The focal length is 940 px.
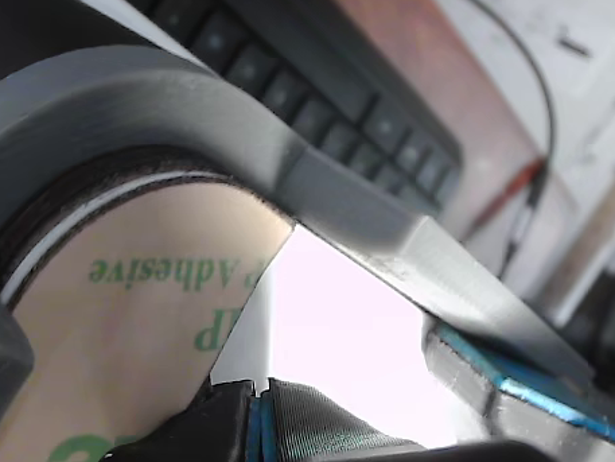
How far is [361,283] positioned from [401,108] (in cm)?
59.9

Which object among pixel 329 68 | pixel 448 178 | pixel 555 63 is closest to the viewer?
pixel 329 68

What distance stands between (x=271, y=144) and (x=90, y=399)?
4.0cm

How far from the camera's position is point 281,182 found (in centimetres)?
12.5

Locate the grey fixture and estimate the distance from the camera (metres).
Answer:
(168, 116), 0.107 metres

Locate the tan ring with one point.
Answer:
(129, 332)

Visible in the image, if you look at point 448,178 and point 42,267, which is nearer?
point 42,267

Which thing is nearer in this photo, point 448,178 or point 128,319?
point 128,319

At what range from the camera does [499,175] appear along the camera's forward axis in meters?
0.91

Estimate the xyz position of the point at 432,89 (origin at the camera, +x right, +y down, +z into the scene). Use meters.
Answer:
(0.102, -0.116, 0.752)

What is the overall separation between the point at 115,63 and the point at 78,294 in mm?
26

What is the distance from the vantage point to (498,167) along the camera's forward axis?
35.48 inches

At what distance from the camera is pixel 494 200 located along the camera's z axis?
0.92 m

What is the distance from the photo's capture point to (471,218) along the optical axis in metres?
0.90

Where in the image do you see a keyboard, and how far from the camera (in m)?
[261,33], 0.564 m

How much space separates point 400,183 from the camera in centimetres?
76.3

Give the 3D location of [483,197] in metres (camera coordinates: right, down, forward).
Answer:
(0.172, -0.033, 0.900)

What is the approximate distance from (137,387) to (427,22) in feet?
2.10

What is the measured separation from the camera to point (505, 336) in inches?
5.74

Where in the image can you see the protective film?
[250,337]

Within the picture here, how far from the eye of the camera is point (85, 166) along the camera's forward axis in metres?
0.10
